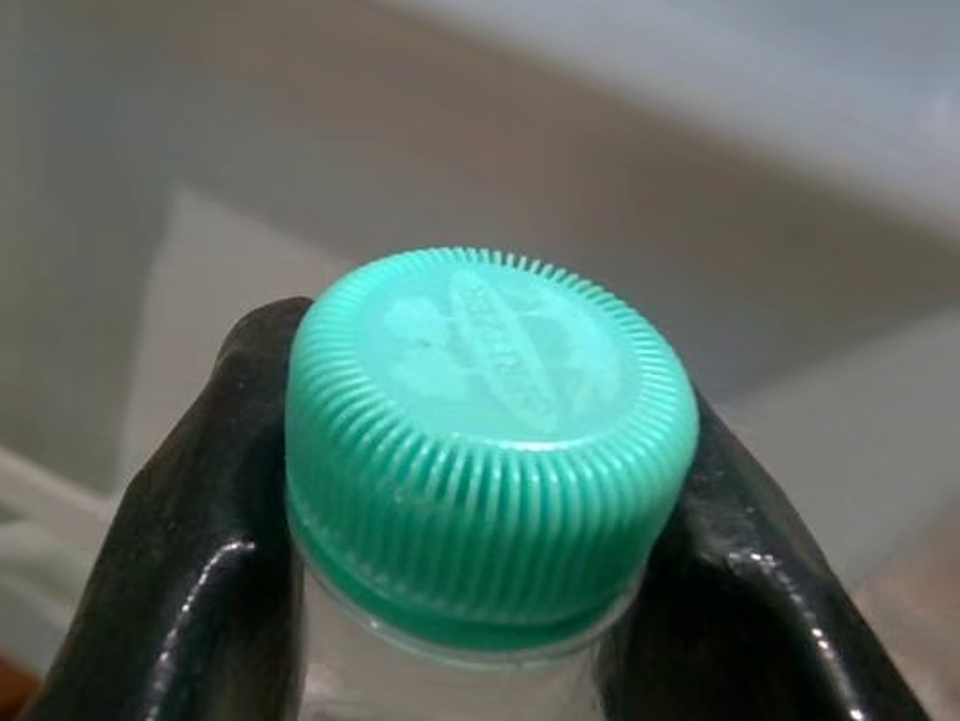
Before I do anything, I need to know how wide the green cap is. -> Approximately 1.3in.
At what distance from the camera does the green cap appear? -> Approximately 2.2in.
